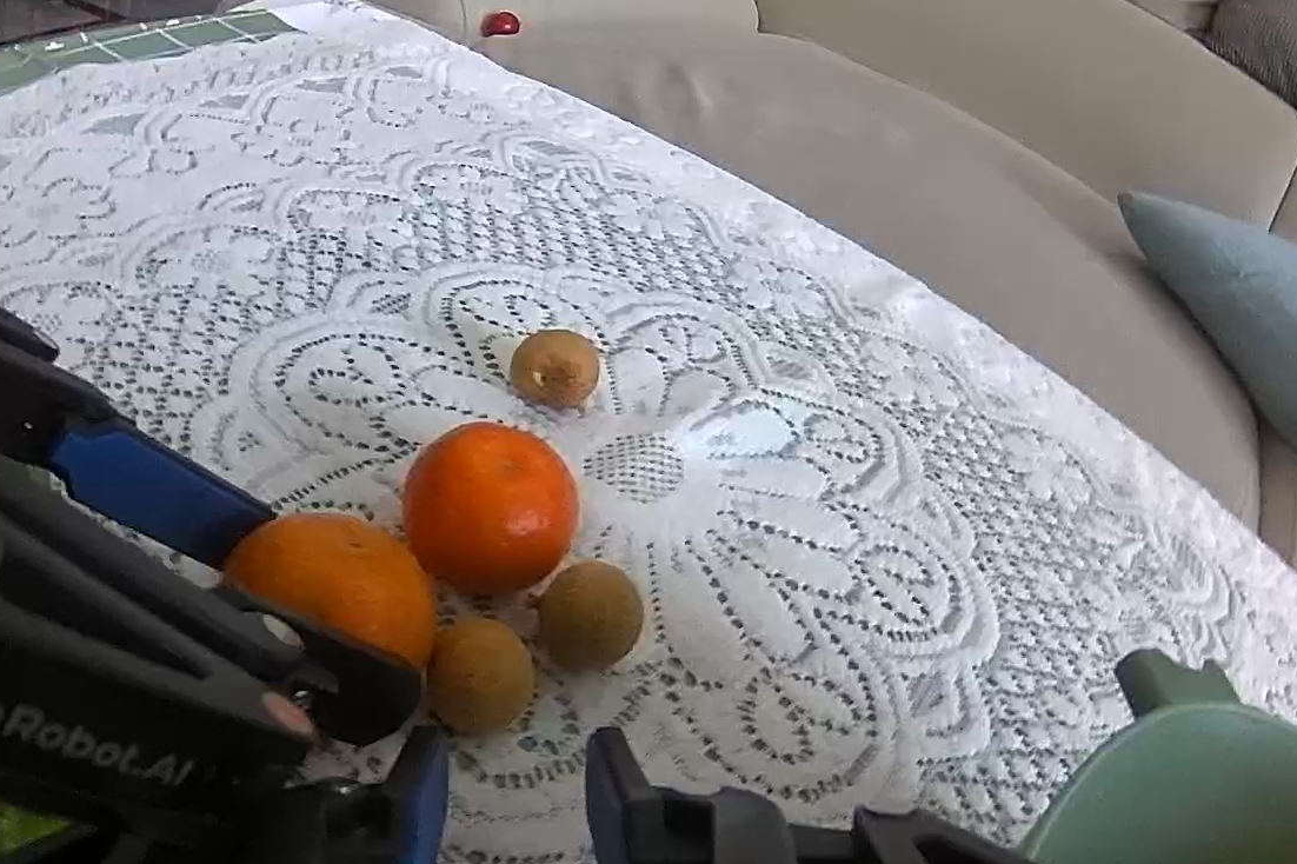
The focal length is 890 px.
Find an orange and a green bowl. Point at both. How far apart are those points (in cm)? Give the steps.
Orange: at (489, 503), depth ≈ 20.5 cm
Green bowl: at (1209, 816), depth ≈ 13.8 cm
Offset in the image plane ≈ 16.8 cm
Depth offset = 20.5 − 13.8 = 6.7 cm
Total distance = √(offset in the image plane² + depth offset²) = √(16.8² + 6.7²) = 18.1 cm
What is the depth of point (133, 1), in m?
2.02
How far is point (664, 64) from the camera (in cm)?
64.8
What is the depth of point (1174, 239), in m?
0.53
